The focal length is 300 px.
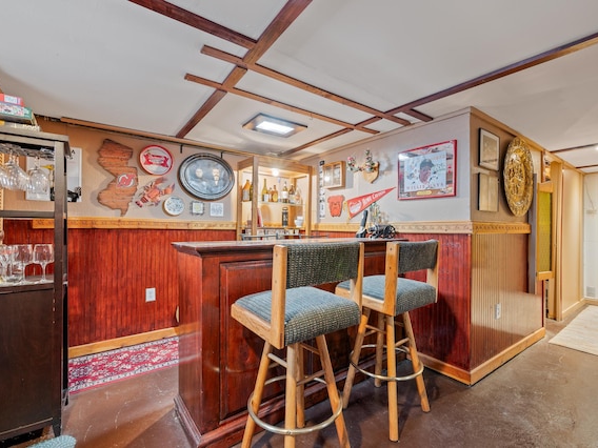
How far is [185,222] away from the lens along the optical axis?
3.20 m

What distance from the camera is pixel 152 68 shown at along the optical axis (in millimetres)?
1716

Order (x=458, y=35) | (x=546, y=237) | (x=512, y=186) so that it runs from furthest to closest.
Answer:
(x=546, y=237) → (x=512, y=186) → (x=458, y=35)

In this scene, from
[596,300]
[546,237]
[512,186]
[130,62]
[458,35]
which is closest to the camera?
[458,35]

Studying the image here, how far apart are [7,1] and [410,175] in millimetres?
2542

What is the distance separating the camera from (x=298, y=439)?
1582 millimetres

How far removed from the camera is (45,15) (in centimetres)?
130

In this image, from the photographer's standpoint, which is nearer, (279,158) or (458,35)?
(458,35)

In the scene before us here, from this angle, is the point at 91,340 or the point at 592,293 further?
the point at 592,293

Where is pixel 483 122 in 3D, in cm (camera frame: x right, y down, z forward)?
(147, -81, 228)

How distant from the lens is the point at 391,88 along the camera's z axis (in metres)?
1.89

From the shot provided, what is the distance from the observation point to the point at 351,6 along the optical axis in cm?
119

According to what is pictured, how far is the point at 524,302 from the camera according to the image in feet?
9.12

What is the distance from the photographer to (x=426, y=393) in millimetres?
1992

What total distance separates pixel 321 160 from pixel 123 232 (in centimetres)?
224

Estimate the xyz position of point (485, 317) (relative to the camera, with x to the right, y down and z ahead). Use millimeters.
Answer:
(1504, 748, 2296)

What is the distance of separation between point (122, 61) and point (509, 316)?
3444 mm

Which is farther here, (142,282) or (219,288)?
(142,282)

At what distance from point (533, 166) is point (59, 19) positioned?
147 inches

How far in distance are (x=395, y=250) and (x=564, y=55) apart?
4.38 ft

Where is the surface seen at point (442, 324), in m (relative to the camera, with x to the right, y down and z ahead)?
(1.16, 0.81, 2.32)

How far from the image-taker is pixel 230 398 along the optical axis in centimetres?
156

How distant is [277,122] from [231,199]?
1293 millimetres
